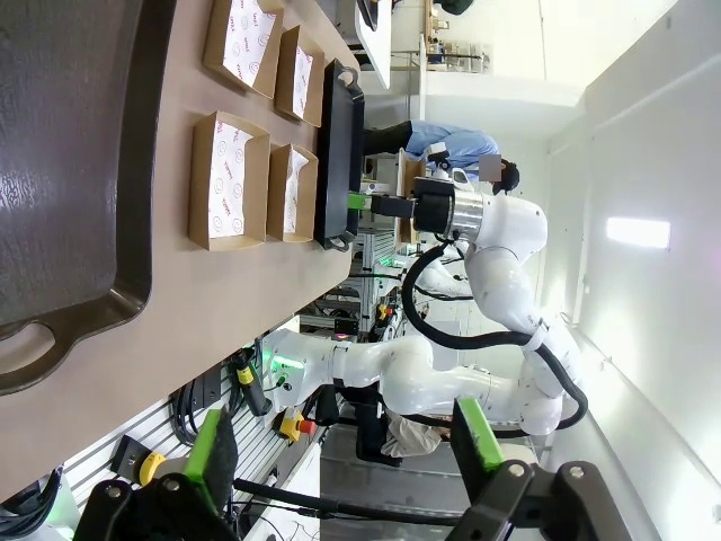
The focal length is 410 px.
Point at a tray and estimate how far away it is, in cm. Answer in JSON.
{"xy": [336, 98], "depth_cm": 78.6}
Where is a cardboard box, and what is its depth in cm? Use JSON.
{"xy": [294, 38], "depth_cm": 53.2}
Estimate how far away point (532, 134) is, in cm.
431.9
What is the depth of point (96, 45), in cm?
23.4
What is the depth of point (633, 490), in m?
2.127
